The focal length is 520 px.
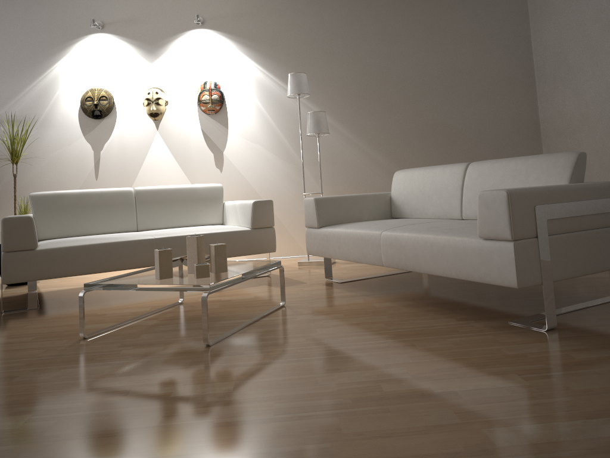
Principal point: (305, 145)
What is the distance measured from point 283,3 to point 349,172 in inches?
71.5

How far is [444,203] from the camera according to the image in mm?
3262

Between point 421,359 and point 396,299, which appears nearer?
point 421,359

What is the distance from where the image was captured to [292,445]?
4.22 feet

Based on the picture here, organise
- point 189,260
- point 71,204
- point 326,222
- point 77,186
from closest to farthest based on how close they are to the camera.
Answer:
point 189,260
point 326,222
point 71,204
point 77,186

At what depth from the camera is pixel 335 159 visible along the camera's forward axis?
5.13m

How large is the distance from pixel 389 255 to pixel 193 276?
102cm

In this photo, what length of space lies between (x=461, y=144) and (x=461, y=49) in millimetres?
966

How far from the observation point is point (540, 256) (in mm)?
2119

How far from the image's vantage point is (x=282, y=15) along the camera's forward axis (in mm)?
5230

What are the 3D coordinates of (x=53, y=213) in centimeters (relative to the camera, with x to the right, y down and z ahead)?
(-182, 49, 377)

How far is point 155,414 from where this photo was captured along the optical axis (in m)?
1.52

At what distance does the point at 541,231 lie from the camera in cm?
214

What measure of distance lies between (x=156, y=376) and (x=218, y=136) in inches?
133

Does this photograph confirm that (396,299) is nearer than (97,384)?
No

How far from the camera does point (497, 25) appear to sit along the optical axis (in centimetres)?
534

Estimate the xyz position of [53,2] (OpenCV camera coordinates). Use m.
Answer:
(-2.47, -1.41, 5.12)

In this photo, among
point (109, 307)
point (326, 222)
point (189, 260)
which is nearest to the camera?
point (189, 260)

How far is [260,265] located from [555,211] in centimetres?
145

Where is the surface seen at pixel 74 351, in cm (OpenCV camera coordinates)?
(-99, 88, 223)

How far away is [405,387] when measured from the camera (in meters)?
1.61

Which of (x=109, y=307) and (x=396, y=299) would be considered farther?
(x=109, y=307)

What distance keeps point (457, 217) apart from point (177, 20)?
3408 mm
